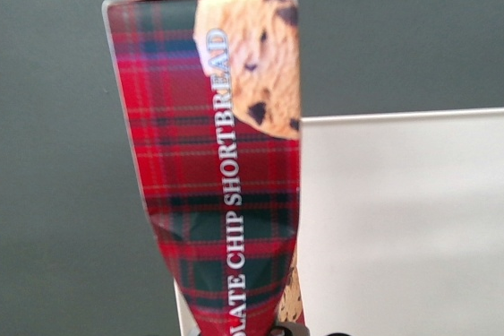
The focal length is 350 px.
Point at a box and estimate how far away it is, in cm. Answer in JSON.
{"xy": [218, 195], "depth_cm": 7.8}
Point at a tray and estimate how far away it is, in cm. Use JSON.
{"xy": [435, 239], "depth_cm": 33.8}
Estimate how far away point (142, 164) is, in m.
0.08
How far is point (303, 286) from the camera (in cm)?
35.0
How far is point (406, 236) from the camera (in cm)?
33.7
